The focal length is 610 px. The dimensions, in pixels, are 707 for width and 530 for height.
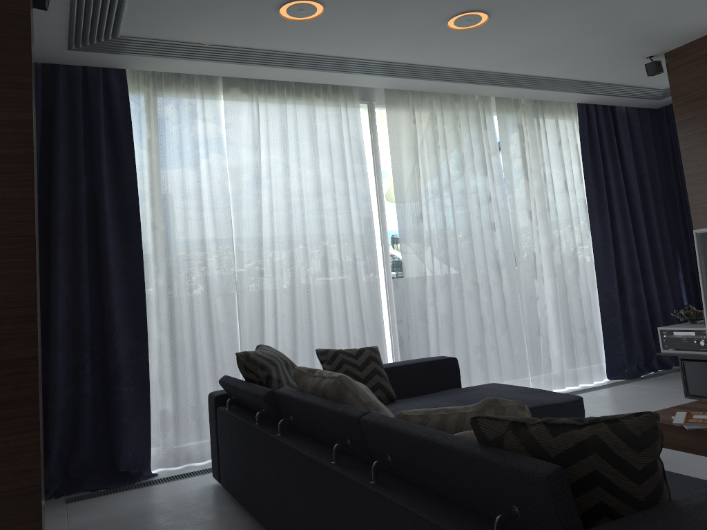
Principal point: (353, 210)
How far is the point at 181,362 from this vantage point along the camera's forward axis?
394 cm

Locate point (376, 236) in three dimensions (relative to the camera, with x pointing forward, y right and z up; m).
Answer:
(4.81, 0.18, -0.20)

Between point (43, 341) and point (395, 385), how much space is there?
6.98ft

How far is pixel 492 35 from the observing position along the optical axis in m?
3.96

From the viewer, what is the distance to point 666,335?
465 cm

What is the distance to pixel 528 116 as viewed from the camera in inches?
218

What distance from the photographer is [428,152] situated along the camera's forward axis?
5002 millimetres

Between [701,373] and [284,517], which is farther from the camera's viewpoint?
[701,373]

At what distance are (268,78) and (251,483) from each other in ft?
8.90

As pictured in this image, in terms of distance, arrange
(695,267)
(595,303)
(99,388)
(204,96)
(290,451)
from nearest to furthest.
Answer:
(290,451) < (99,388) < (204,96) < (595,303) < (695,267)

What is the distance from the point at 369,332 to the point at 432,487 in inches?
117

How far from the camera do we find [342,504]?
187 cm

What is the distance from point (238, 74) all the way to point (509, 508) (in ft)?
11.5

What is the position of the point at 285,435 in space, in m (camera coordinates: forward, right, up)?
(2.46, -0.27, -0.91)

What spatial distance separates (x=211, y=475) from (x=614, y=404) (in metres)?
2.88

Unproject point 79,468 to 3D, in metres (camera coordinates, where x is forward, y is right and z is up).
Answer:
(3.54, -1.59, -1.50)

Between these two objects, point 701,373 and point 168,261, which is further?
point 701,373

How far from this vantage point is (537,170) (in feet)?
17.9

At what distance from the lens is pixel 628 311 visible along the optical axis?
563 centimetres

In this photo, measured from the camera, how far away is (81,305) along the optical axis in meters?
3.64

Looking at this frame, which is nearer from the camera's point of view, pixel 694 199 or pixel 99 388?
pixel 99 388

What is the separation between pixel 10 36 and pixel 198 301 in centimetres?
223

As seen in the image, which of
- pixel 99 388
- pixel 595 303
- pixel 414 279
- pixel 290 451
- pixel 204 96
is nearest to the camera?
pixel 290 451
